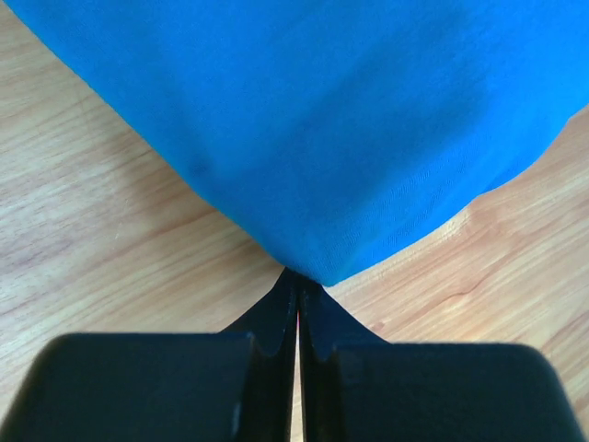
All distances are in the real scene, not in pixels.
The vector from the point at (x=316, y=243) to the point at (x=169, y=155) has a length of 48mm.
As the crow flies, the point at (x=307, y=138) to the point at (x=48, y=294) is 102mm.
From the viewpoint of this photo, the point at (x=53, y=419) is 29mm away.
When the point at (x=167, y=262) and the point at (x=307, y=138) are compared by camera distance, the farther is the point at (x=167, y=262).
